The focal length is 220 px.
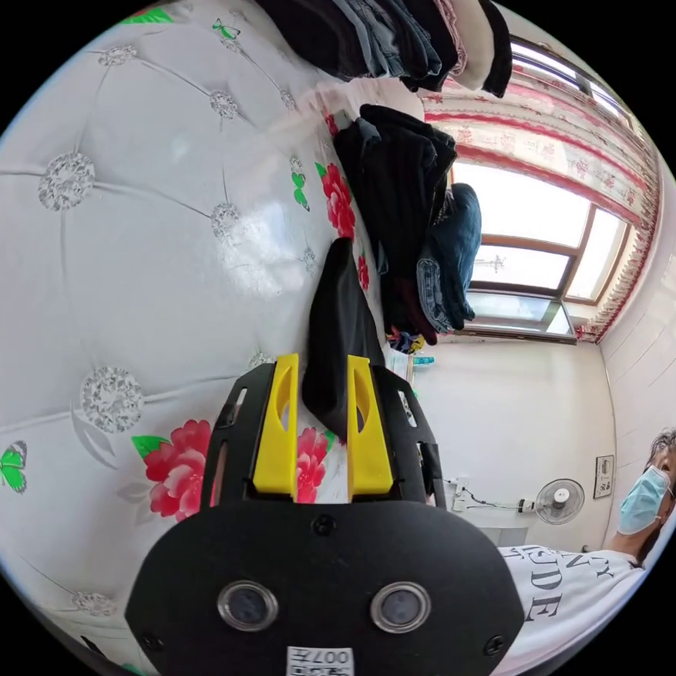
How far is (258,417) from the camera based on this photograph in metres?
0.08

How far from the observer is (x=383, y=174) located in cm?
33.6

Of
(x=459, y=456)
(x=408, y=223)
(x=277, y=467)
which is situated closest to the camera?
(x=277, y=467)

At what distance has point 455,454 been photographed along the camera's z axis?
154.1 cm

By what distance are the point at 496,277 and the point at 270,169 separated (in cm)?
241.2

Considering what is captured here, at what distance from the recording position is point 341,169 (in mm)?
324

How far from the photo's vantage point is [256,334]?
0.16 meters

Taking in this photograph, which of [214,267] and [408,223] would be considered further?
[408,223]

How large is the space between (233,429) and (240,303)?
102mm

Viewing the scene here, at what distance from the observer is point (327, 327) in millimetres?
234

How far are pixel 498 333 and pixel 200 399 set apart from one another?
2.23m

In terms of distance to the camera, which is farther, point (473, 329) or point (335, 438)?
point (473, 329)

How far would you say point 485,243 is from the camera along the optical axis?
1.60 metres

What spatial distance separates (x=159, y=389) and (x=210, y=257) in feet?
0.28

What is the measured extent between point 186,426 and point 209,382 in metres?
0.03

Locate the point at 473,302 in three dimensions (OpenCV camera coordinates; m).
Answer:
(1.407, -0.391, 2.012)

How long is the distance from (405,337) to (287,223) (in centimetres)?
56.5

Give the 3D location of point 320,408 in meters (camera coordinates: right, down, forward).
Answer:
(-0.019, 0.076, 0.226)

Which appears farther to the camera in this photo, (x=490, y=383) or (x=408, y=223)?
(x=490, y=383)

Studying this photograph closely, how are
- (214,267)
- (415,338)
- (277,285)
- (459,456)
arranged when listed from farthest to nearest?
1. (459,456)
2. (415,338)
3. (277,285)
4. (214,267)

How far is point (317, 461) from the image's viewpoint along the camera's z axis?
0.850 feet

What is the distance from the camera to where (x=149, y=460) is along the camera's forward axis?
0.08 m

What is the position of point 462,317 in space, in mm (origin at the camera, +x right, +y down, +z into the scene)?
(361, -64, 578)
